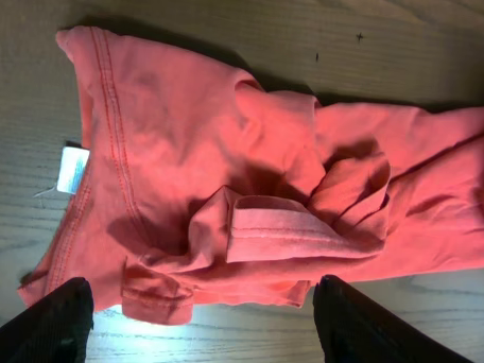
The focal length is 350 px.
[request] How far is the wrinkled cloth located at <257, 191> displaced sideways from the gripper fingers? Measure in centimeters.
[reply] right by 3.9 centimeters
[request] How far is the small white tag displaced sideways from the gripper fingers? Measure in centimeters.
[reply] left by 8.7 centimeters
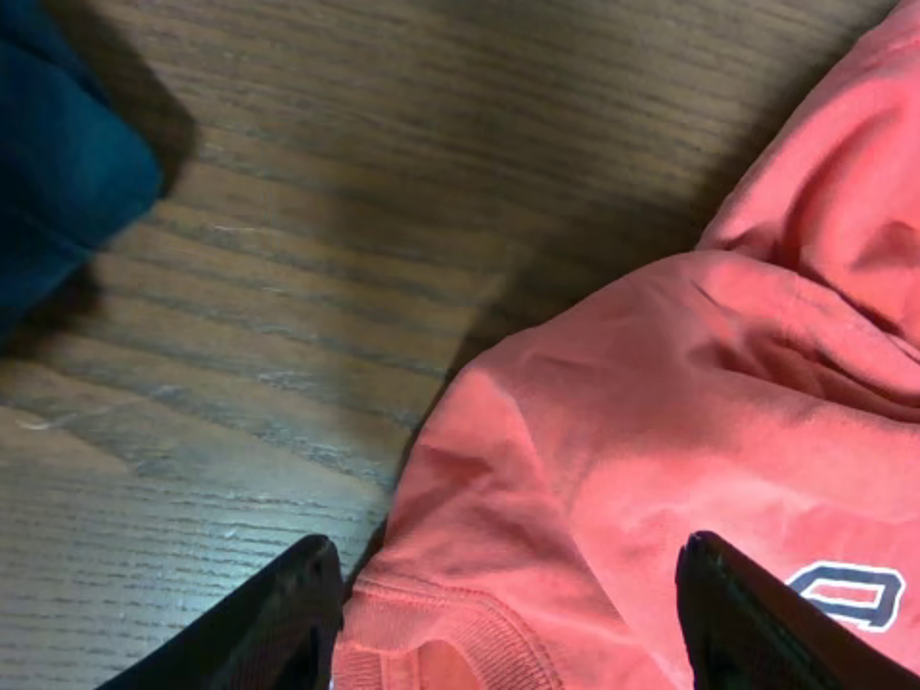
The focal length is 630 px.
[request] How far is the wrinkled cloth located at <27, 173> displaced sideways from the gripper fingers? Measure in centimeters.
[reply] left by 9.7 centimeters
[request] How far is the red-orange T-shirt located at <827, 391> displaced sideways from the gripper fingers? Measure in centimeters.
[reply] right by 8.0 centimeters
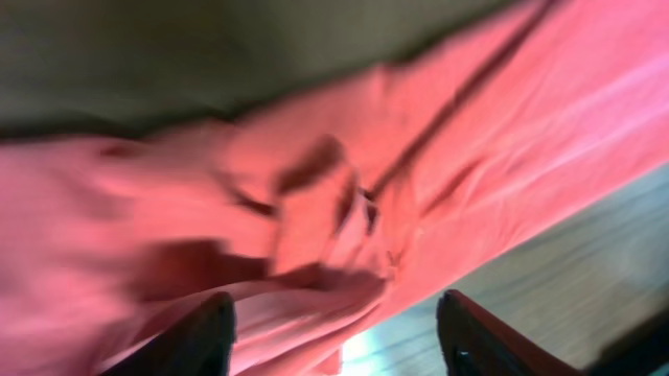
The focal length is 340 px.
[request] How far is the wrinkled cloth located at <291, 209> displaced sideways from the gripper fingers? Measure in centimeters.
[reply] left by 2.7 centimeters
